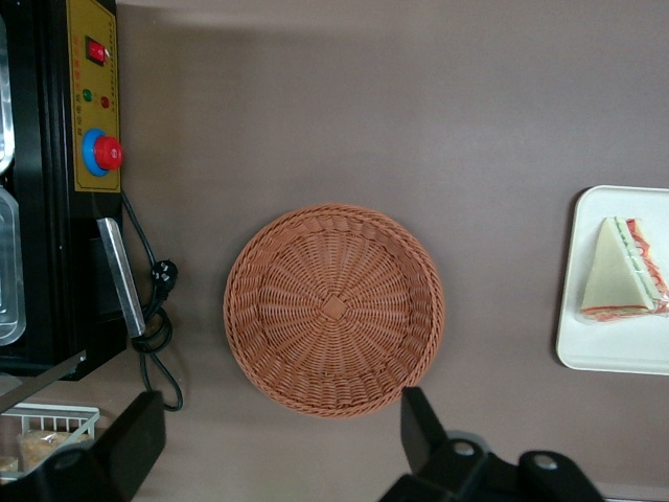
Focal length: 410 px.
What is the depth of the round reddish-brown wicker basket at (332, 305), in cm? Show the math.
True size ≈ 29.2 cm
Edges: (224, 310), (443, 310)
Size in the image = 443 - 224 = 219 px
Depth = focal length × true size / size in the image = 410 × 29.2 / 219 = 54.7 cm
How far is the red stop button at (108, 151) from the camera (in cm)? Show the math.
True size ≈ 4.1 cm
Edges: (108, 136), (108, 169)
Size in the image = 169 - 136 = 33 px
Depth = focal length × true size / size in the image = 410 × 4.1 / 33 = 50.9 cm
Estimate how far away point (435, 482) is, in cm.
8.7
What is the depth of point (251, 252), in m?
0.529
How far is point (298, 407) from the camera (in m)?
0.565
